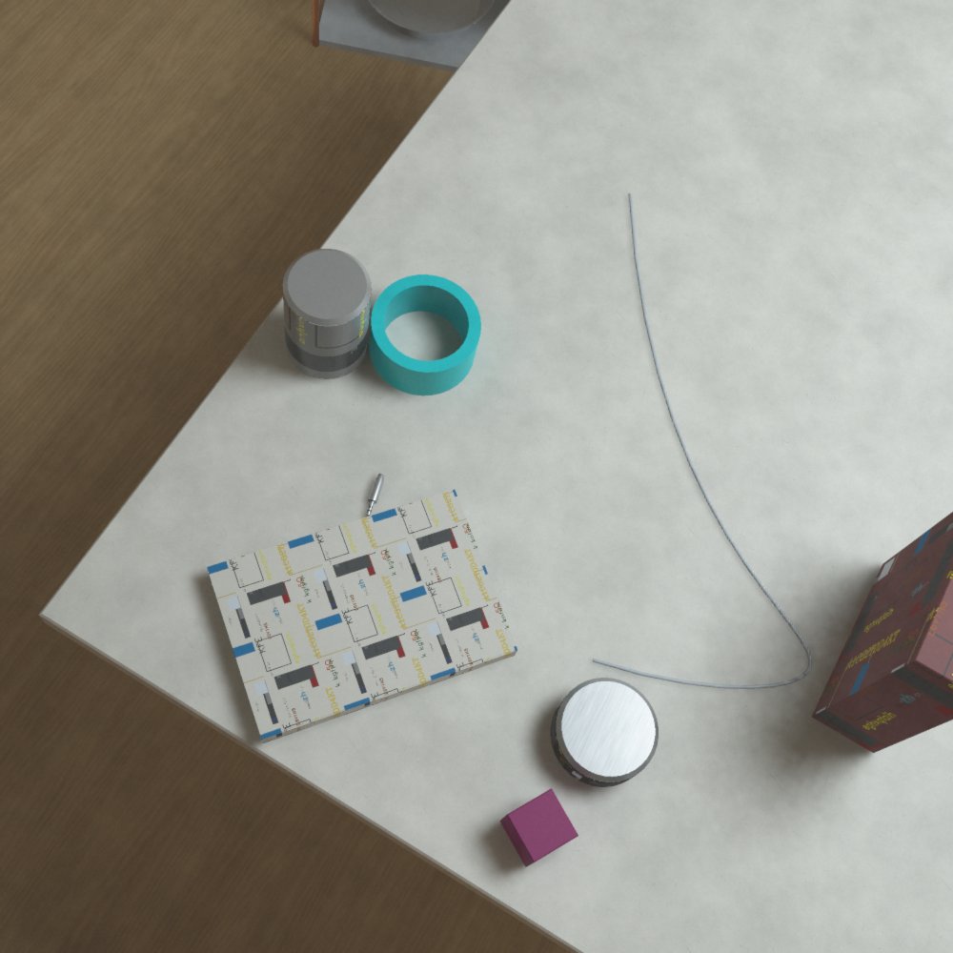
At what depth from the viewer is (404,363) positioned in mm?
1127

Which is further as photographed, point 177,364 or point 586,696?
point 177,364

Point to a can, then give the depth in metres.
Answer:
(326, 313), 1.067 metres

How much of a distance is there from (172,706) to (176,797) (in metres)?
0.122

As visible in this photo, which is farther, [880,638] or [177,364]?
[177,364]

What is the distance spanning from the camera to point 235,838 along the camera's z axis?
1704mm

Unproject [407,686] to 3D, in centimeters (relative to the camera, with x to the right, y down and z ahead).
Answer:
(-5.6, 17.2, 105.1)

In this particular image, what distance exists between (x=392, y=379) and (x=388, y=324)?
6.2 centimetres

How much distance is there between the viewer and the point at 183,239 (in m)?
2.025

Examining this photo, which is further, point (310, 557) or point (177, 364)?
point (177, 364)

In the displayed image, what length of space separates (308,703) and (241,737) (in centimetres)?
6.1

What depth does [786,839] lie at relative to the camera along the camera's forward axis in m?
1.061

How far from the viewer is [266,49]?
7.147ft

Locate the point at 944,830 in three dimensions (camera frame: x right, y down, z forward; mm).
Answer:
(392, 297, 1079)

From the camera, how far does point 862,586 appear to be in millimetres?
1152

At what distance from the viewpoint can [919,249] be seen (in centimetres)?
129.5

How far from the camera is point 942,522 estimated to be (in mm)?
1046

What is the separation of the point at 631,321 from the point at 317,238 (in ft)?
3.116
